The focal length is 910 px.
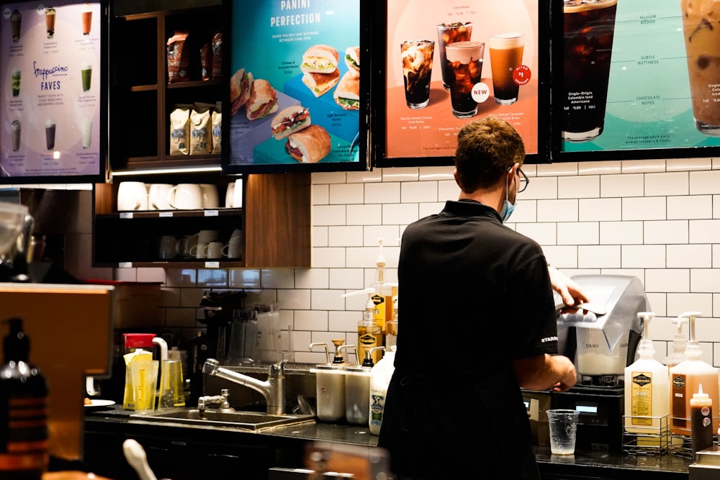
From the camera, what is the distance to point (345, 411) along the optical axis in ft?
13.0

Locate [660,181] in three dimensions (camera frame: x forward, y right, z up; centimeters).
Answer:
(385, 127, 25)

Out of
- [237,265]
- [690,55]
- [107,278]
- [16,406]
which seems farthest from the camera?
[107,278]

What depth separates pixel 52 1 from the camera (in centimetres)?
486

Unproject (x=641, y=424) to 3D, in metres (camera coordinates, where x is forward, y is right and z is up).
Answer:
(3.13, 0.97, -0.63)

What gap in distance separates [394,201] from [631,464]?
1.85 m

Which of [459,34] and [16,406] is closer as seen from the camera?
[16,406]

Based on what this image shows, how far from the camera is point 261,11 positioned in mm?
4379

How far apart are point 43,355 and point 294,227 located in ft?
10.2

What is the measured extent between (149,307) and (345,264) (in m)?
1.15

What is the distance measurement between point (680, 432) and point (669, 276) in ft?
2.83

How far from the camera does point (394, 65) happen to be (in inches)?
162

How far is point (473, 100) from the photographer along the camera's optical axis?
13.0 ft

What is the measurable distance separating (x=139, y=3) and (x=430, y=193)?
6.37 ft

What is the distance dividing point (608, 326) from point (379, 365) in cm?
94

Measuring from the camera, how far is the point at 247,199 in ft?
14.2

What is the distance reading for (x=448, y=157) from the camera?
3977mm

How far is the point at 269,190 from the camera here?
4.42m

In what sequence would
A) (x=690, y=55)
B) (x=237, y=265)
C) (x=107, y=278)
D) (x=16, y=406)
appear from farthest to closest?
(x=107, y=278) > (x=237, y=265) > (x=690, y=55) > (x=16, y=406)

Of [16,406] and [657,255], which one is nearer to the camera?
[16,406]

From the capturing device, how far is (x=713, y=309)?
3.72 meters

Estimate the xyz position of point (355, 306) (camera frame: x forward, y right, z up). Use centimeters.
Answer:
(447, -2, -32)
